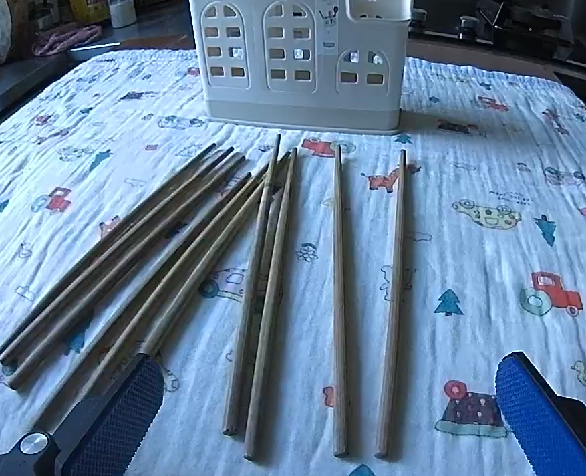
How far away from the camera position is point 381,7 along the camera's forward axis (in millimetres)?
328

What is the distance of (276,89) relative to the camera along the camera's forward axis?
354mm

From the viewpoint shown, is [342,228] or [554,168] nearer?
[342,228]

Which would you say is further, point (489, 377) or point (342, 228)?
point (342, 228)

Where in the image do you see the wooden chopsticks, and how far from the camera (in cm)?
[271,298], 22.1 cm

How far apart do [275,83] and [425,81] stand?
0.216m

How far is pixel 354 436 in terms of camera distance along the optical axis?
168 mm

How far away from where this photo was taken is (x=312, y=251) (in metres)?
0.254

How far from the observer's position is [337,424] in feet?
0.551

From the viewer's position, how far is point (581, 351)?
0.184m

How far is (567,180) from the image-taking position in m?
0.306

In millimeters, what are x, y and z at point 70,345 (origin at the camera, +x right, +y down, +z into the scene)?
(-131, 61, 210)

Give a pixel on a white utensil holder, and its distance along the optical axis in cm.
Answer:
(300, 53), 32.5 cm

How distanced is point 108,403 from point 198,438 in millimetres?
105

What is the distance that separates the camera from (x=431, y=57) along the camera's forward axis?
20.60 inches

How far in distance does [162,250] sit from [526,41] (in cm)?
83.7

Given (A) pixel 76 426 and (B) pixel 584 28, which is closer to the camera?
(A) pixel 76 426

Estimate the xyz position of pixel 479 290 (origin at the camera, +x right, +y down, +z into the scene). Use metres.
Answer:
(0.109, 0.031, 0.223)

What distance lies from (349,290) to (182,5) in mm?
1048
